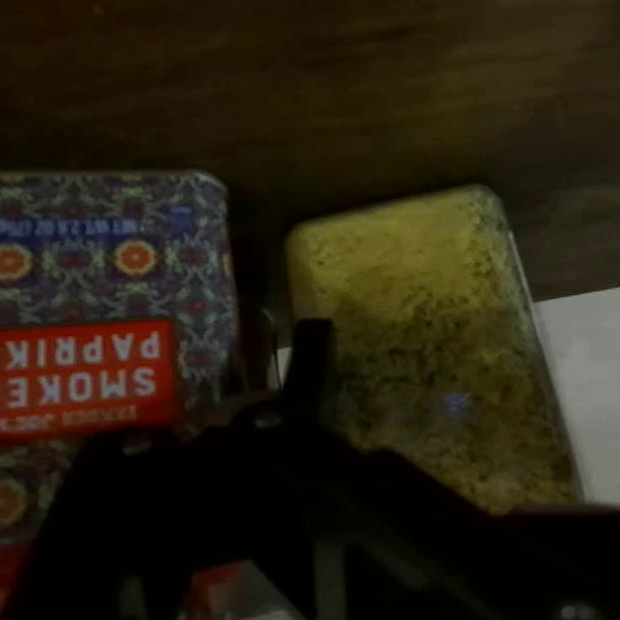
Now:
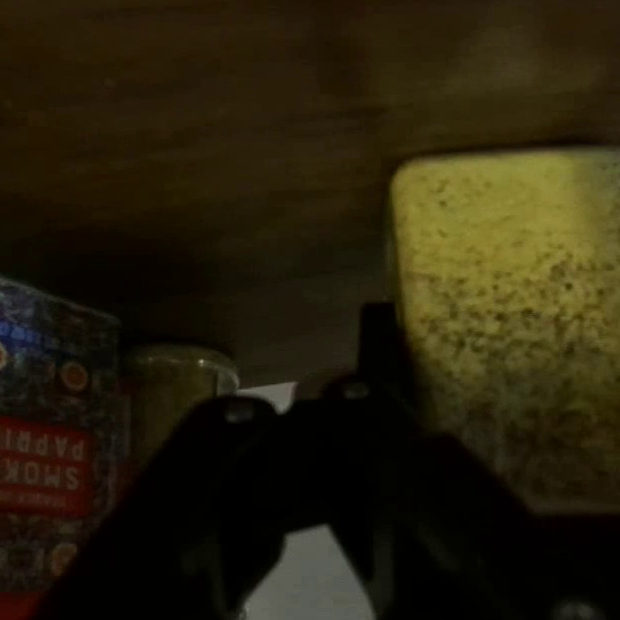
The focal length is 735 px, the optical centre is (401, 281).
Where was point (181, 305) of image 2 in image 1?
hidden
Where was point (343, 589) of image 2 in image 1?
hidden
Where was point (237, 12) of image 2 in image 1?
out of view
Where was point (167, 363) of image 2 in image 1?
hidden
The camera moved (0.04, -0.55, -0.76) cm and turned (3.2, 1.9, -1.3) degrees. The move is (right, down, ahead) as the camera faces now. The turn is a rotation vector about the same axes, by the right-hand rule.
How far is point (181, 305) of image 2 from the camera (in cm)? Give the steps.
Same point in image 1: hidden, so can't triangulate
Depth ~ 21.2 cm
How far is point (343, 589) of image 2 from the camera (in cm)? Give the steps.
Same point in image 1: hidden, so can't triangulate
Depth ~ 35.4 cm
